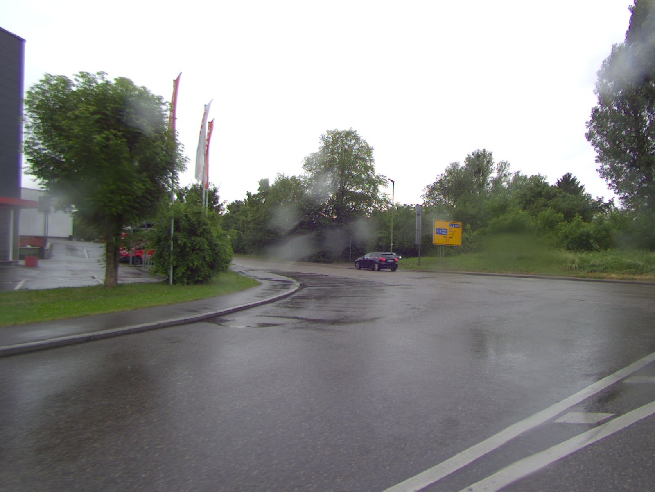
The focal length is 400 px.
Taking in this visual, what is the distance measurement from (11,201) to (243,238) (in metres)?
42.8

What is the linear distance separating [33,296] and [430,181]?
58276mm

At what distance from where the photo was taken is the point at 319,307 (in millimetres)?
9599

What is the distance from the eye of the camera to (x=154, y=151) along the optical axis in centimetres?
1201

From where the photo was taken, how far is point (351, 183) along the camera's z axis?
1803 inches

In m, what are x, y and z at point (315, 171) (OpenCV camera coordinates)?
(-1.61, -9.17, 52.13)

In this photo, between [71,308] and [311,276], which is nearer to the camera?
[71,308]

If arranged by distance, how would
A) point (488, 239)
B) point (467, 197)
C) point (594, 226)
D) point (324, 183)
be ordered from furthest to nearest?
point (467, 197)
point (324, 183)
point (488, 239)
point (594, 226)

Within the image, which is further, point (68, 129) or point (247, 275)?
point (247, 275)

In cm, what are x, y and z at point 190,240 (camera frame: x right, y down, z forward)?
(-492, -19, 1472)

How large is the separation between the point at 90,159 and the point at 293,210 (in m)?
38.2

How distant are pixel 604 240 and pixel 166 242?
28.4m

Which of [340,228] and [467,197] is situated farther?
[467,197]

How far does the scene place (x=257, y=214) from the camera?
6234 centimetres

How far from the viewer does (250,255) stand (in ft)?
198

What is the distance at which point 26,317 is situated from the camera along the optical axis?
7.08 meters

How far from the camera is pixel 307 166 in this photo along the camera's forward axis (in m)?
50.9

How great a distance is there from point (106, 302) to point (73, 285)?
4.20 m

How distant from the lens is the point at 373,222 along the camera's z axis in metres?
56.5

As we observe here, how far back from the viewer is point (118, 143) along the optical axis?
1112cm

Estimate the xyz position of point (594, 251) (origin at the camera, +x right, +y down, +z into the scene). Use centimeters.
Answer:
(1684, 34, 2483)

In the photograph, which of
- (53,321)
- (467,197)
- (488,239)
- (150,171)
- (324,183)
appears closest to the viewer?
(53,321)

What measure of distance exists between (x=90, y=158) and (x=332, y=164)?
36.1 m
